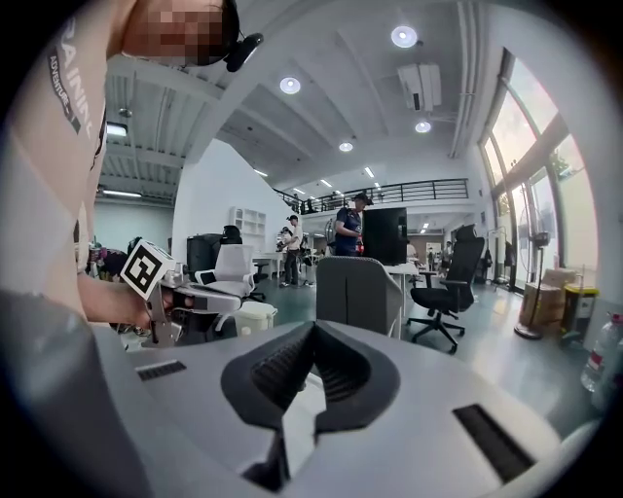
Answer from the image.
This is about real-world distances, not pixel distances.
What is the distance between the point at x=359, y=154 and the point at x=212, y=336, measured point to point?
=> 752cm.
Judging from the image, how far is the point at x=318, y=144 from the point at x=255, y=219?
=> 522cm.
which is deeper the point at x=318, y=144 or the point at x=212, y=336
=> The point at x=318, y=144.
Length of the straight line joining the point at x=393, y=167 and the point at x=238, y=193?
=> 588cm.
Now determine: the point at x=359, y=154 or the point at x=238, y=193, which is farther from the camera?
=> The point at x=359, y=154.
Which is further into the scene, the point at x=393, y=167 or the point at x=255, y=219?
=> The point at x=393, y=167.
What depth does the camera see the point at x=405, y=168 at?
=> 495cm.
